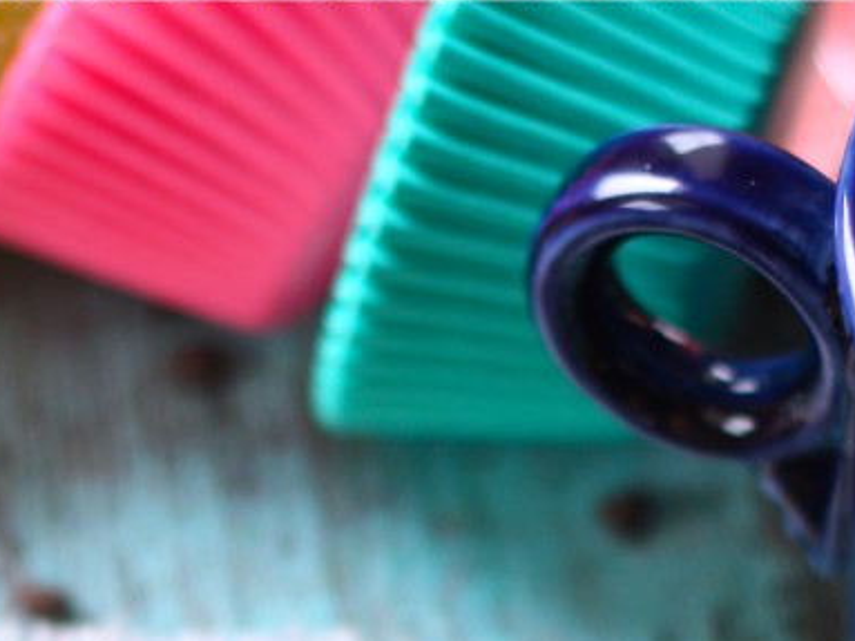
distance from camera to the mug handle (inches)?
15.6

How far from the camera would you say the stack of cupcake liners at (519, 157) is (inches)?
16.1

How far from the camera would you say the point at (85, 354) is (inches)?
18.5

